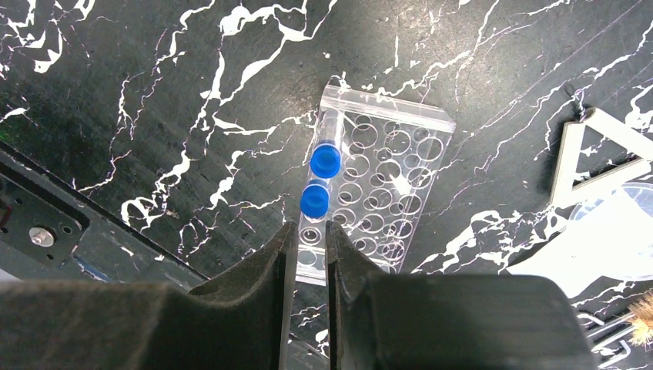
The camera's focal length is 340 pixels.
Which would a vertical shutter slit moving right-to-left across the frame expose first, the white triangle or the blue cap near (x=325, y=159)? The white triangle
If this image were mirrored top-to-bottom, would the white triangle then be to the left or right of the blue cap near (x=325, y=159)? Right
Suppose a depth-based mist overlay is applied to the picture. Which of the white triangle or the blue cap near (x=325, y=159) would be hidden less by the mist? The blue cap
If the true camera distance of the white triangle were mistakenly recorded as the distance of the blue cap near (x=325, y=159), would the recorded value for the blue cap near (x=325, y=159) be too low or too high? Too high
